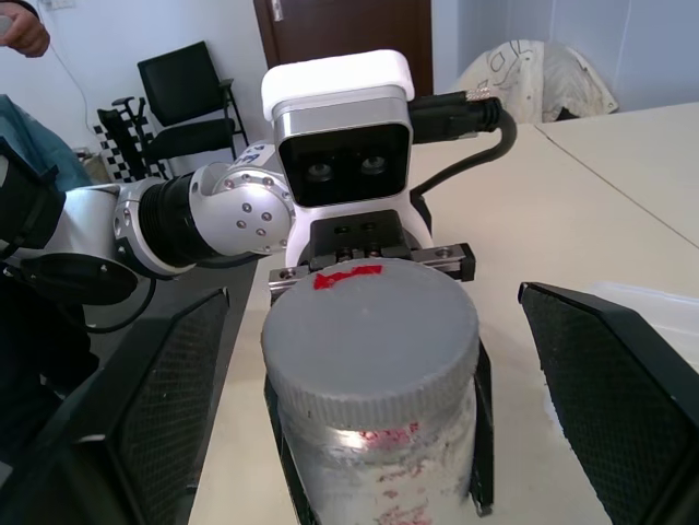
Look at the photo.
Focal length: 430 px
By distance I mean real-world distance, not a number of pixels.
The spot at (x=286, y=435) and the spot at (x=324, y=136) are 8.2 cm apart.
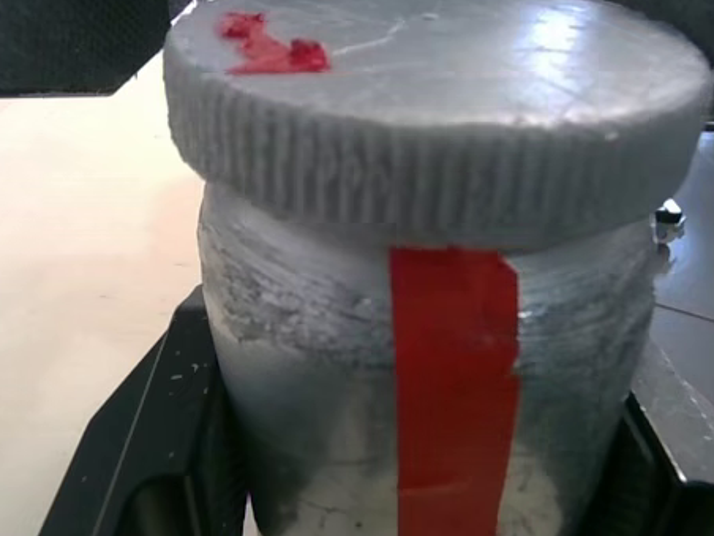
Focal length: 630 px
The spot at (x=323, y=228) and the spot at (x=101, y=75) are 4.9 cm apart.
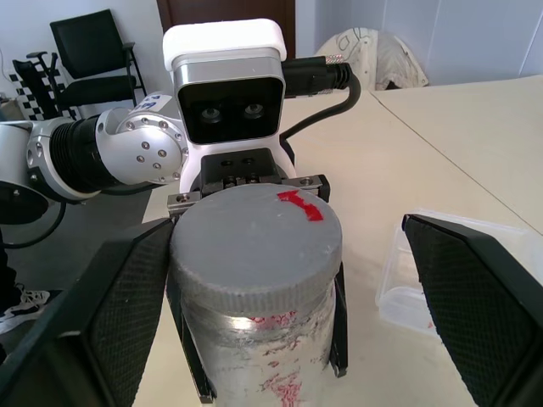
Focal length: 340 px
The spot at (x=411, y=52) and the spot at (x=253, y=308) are 132.9 cm apart.
